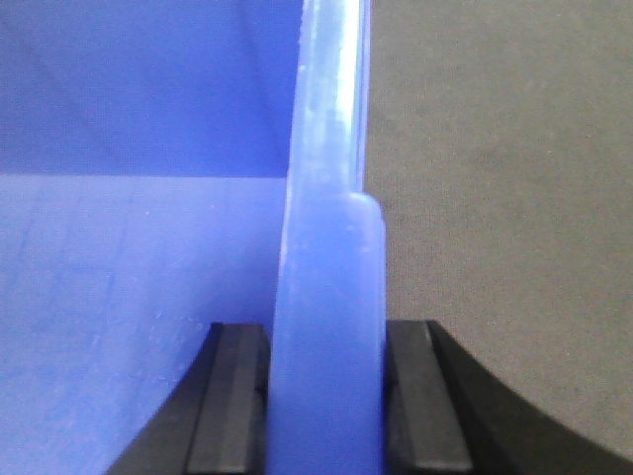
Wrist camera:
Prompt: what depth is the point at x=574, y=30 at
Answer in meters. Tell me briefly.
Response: The camera is 0.493 m from the point at x=574, y=30.

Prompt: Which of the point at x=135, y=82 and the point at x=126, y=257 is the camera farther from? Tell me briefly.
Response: The farther one is the point at x=126, y=257.

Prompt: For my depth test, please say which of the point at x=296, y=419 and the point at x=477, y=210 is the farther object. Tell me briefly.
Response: That would be the point at x=477, y=210.

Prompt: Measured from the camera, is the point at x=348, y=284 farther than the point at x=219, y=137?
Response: no

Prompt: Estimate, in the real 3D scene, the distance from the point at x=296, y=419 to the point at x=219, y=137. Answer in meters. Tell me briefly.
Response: Around 0.210 m, point to point.

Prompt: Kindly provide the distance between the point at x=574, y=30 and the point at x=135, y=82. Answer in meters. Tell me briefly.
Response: I get 0.446 m.

